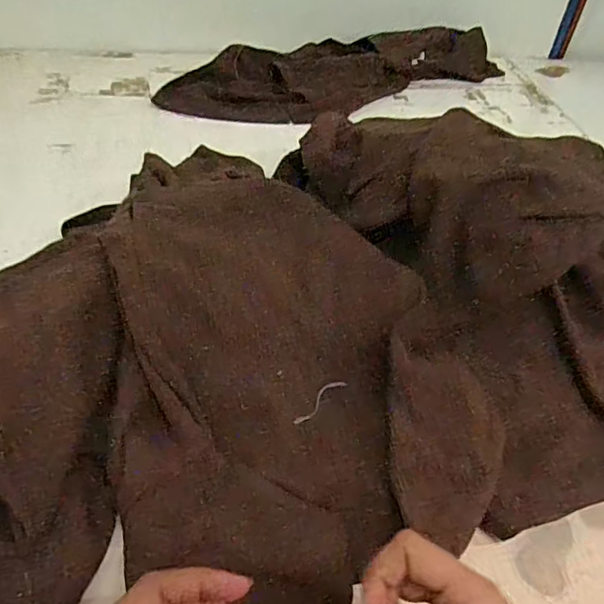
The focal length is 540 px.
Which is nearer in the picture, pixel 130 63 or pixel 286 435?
pixel 286 435

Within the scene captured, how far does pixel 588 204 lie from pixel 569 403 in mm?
212

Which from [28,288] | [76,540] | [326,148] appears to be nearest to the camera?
[76,540]

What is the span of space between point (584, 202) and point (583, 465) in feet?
0.869

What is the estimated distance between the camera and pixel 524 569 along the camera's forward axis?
404 millimetres

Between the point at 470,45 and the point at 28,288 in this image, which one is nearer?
the point at 28,288

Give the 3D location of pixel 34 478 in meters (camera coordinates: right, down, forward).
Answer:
(-0.187, 0.124, 0.379)

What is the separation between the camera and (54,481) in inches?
15.13

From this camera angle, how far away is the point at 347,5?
1.070m

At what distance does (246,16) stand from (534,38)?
58.7 centimetres

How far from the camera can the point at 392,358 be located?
0.476 meters

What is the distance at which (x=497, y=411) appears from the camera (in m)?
0.462

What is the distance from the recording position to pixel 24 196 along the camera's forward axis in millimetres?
691

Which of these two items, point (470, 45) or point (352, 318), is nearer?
point (352, 318)

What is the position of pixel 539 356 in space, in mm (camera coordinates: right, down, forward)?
(219, 51, 501)

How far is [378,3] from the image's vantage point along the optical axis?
1085 mm

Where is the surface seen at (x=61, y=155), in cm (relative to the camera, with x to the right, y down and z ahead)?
(-33.8, -20.6, 75.9)

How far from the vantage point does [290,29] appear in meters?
1.078

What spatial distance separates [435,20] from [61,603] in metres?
1.161

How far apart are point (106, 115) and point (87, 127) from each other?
41 millimetres

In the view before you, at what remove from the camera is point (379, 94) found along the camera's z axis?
0.972 m

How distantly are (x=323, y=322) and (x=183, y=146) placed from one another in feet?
1.403

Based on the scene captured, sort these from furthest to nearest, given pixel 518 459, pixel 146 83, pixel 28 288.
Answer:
pixel 146 83
pixel 28 288
pixel 518 459
